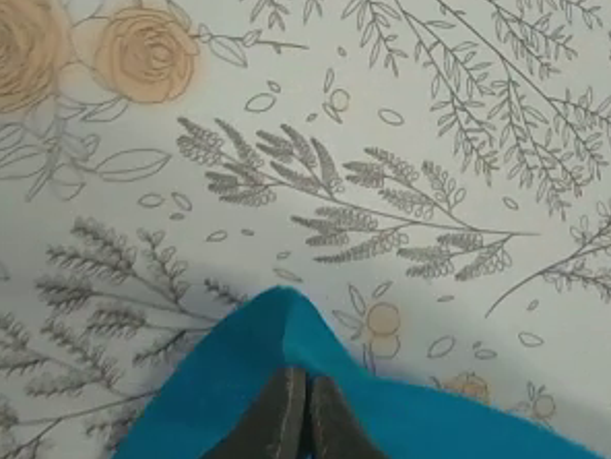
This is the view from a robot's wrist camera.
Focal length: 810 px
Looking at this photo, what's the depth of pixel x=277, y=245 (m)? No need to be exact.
It's about 0.24 m away.
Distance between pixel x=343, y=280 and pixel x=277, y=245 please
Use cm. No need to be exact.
2 cm
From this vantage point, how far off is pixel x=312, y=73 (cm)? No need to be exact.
Depth: 24 cm.
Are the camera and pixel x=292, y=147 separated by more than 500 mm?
No
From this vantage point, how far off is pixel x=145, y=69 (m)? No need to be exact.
Looks like 0.23 m.
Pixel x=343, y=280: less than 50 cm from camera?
Yes
